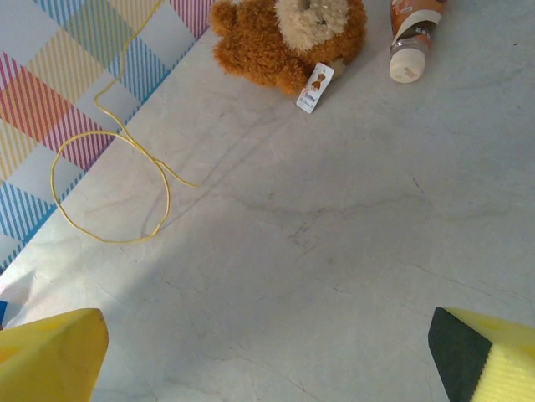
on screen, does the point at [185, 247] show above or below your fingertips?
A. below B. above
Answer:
B
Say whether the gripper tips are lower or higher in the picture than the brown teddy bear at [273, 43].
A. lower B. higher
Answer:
A
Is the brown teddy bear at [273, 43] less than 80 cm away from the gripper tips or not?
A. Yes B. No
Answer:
A
